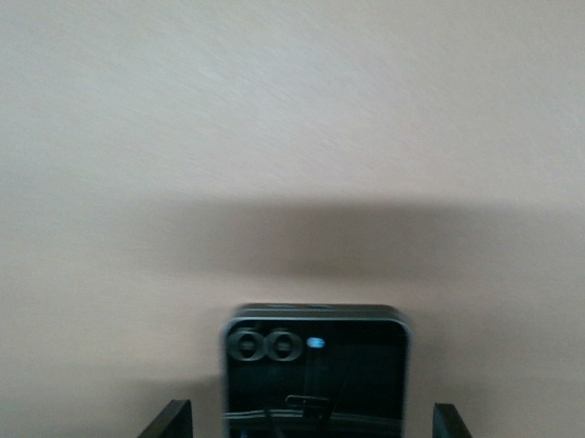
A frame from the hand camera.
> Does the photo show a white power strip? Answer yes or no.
No
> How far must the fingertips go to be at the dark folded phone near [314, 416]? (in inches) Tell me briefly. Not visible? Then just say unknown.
That's about 0.4 in.
